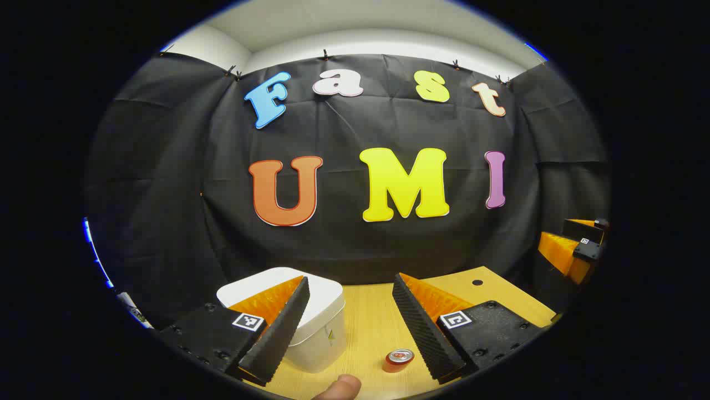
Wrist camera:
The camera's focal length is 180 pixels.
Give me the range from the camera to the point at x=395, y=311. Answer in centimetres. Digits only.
47.1
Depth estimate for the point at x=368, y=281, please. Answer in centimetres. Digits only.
66.0
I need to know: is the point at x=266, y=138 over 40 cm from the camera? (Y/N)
Y.
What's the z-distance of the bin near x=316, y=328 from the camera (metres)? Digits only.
0.190
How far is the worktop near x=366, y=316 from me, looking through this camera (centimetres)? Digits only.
46.3
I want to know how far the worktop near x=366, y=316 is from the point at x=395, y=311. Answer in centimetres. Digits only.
9.6
